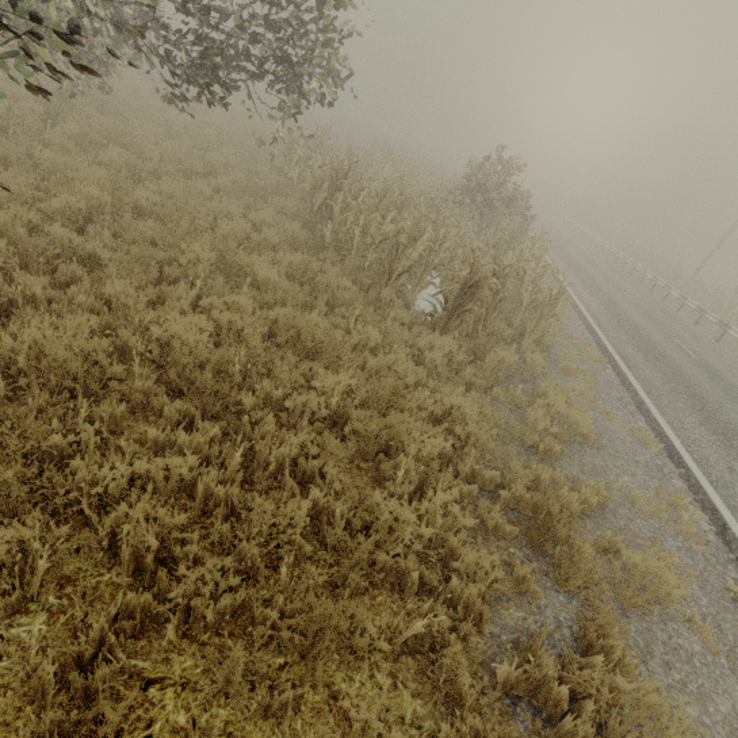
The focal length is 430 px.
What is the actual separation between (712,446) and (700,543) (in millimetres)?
3583

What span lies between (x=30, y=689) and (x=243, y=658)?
117cm

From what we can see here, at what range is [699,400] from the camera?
10289 millimetres

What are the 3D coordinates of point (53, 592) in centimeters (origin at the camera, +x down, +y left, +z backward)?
(147, 208, -274)

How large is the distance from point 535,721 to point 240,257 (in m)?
6.82

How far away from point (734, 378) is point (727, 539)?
33.7ft

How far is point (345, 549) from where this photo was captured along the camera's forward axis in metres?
3.75

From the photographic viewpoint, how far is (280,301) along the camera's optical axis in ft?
22.0

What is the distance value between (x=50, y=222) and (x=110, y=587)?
5732 mm

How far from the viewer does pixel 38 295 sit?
489 centimetres

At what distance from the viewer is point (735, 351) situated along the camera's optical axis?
1958 centimetres

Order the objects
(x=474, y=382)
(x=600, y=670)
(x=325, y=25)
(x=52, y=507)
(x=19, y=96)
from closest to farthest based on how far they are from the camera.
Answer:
(x=52, y=507), (x=600, y=670), (x=474, y=382), (x=325, y=25), (x=19, y=96)

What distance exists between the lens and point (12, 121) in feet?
28.3

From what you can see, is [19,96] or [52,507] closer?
[52,507]

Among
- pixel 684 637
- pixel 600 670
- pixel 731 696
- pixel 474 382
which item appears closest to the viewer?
pixel 600 670

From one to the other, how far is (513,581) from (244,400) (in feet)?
10.4

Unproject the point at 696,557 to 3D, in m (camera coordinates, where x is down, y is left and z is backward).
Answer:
(2.35, -4.07, -5.35)

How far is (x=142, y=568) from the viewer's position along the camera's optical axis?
3.04 meters

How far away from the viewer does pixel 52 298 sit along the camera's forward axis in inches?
201

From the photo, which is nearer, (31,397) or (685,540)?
(31,397)

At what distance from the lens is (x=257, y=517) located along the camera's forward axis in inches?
124

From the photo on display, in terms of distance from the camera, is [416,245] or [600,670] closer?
[600,670]

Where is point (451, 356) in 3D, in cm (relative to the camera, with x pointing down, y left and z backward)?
(-20, -149, -792)
